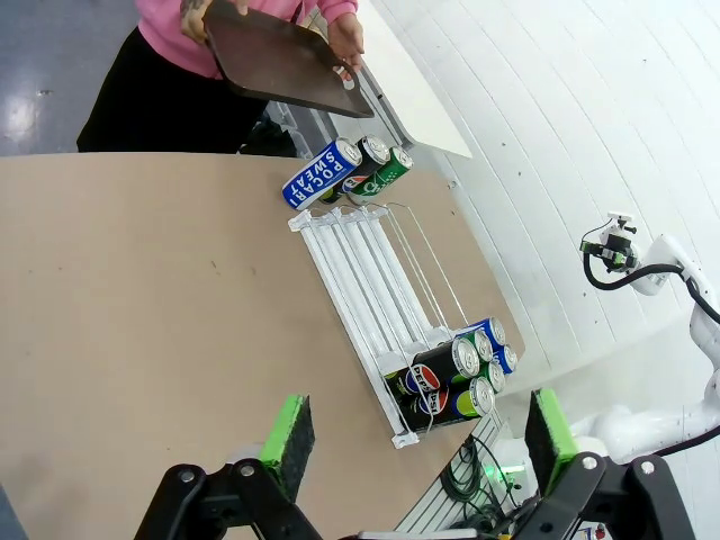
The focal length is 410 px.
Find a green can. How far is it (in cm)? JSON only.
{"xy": [398, 165], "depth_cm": 68.0}
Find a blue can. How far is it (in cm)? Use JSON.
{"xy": [341, 156], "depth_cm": 55.1}
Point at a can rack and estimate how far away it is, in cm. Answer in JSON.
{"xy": [376, 300], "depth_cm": 66.7}
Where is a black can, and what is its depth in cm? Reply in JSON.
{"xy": [466, 402], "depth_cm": 50.8}
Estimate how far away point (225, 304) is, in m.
0.46
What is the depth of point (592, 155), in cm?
167.6
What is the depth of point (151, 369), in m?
0.36
